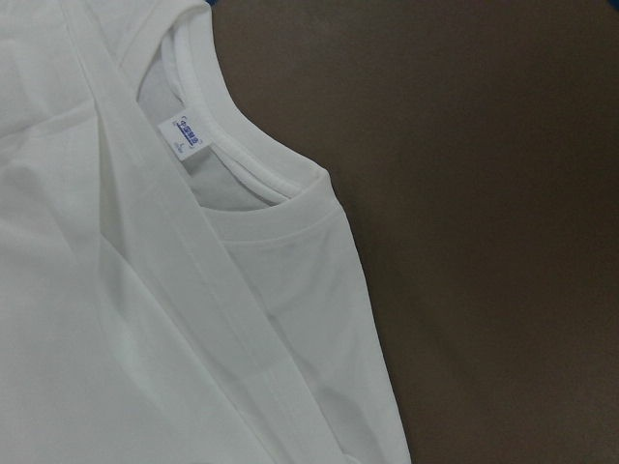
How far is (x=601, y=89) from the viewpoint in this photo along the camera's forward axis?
10.44 inches

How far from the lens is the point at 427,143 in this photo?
10.97 inches

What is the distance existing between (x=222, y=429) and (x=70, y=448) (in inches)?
4.29

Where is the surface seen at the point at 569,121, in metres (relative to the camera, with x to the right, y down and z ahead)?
(0.155, -0.065, 0.267)

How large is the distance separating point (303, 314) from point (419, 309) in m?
0.07

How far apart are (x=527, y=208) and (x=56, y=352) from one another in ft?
1.05

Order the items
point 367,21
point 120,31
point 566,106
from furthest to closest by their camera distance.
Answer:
point 120,31 > point 367,21 > point 566,106

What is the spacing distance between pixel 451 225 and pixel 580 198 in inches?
2.97

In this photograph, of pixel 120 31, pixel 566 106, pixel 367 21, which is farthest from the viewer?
pixel 120 31

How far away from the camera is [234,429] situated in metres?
0.28

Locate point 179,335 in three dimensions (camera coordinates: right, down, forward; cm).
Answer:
(-8.6, 6.9, 29.2)

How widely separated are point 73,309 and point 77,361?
3.5cm

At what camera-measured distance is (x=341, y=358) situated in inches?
10.87

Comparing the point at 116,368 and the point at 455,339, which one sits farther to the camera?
the point at 116,368

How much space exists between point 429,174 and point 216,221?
14.0cm

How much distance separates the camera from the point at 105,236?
0.999 feet

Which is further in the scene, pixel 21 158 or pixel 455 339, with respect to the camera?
pixel 21 158

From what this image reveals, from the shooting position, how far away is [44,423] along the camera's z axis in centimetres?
30.3

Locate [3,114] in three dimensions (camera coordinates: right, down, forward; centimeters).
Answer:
(-22.5, -8.5, 32.7)

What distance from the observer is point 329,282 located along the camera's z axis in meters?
0.28

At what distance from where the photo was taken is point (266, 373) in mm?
281

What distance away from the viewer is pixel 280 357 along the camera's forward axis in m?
0.28
